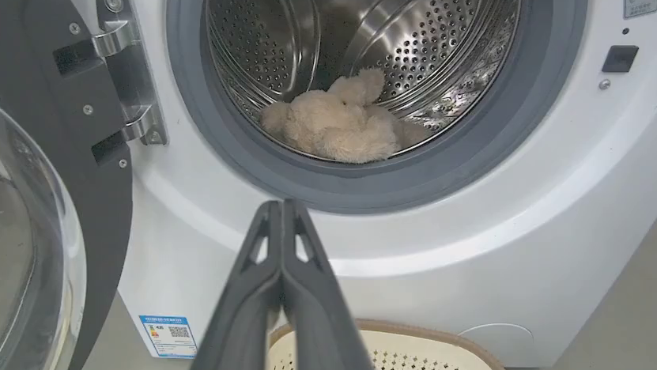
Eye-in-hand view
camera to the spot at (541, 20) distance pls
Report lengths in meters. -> 0.344 m
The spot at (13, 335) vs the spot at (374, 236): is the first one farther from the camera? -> no
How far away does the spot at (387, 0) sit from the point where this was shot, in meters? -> 0.573 m
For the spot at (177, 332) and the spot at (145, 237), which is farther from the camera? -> the spot at (177, 332)
